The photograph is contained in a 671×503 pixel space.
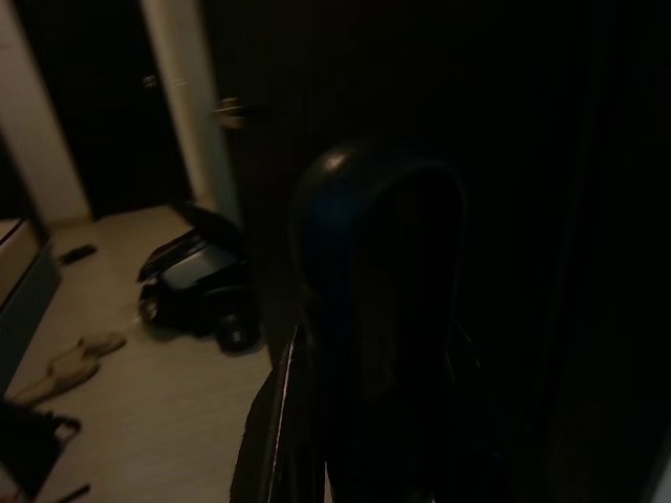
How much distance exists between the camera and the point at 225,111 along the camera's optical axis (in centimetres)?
86.3

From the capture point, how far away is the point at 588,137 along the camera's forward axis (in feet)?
1.378

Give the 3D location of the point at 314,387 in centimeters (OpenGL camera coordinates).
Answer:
(-0.3, -2.4, -7.2)

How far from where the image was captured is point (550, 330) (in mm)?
528

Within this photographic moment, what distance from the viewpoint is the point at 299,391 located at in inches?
3.02

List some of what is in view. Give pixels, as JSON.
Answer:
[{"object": "light floor", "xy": [126, 419]}, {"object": "pale post", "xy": [188, 105]}]

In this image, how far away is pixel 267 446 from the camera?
69 mm

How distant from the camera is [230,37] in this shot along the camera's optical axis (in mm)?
788

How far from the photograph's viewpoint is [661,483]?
46.2 cm

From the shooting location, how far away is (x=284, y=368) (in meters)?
0.079

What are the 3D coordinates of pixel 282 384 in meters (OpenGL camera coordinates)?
(-0.009, -0.025, -0.077)
